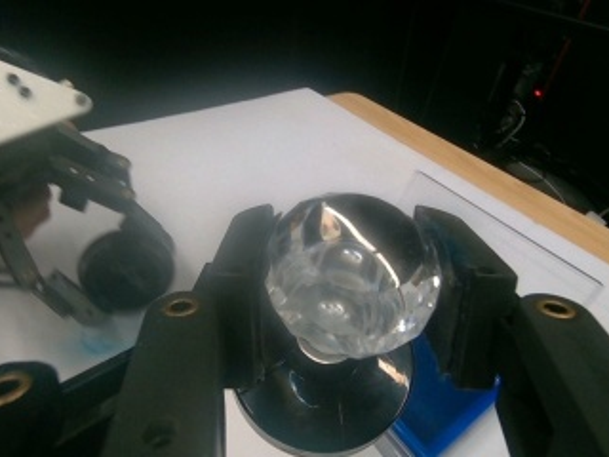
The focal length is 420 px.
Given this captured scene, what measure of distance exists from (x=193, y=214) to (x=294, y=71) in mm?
1138

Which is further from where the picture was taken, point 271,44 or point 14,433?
point 271,44

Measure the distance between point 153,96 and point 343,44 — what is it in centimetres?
68.9

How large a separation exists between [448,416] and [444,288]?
0.641ft

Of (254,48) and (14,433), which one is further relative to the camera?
(254,48)

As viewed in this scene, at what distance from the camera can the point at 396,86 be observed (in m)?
1.52

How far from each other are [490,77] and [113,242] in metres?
1.53

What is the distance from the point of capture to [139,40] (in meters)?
1.01

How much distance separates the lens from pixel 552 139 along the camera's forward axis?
5.875ft

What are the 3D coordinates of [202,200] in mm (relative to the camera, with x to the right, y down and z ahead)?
(-99, -27, 406)

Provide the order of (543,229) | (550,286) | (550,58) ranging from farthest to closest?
(550,58) > (543,229) > (550,286)

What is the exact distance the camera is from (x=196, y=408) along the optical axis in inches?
1.97

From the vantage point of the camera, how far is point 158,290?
24.6 centimetres

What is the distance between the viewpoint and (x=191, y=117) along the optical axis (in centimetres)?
54.2

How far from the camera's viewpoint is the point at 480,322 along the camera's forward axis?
0.07m

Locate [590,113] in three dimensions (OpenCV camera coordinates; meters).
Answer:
(1.127, -0.453, 1.602)

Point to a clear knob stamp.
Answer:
(351, 273)

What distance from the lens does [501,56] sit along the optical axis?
1403 millimetres
